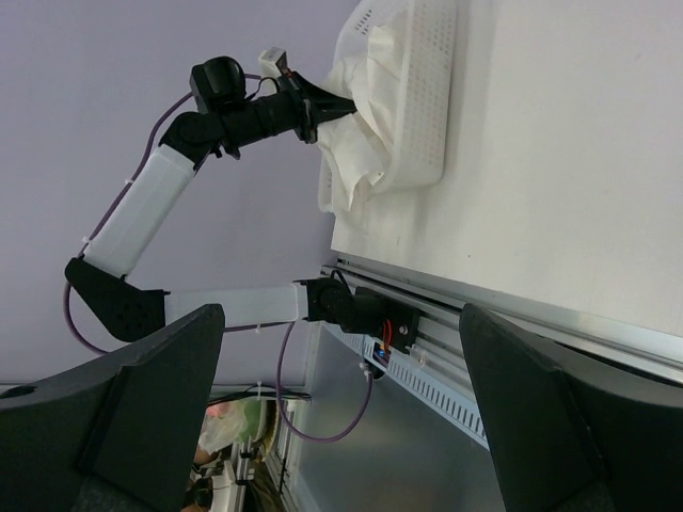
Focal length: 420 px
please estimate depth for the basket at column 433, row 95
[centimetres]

approximately 57.7 cm

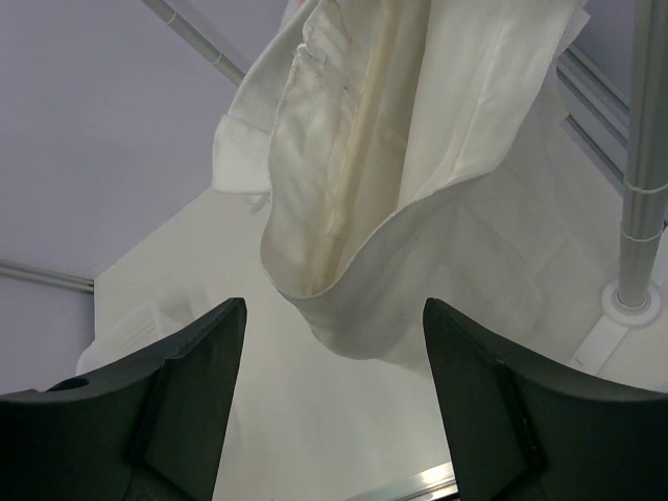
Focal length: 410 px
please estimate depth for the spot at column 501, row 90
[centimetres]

approximately 18.2 cm

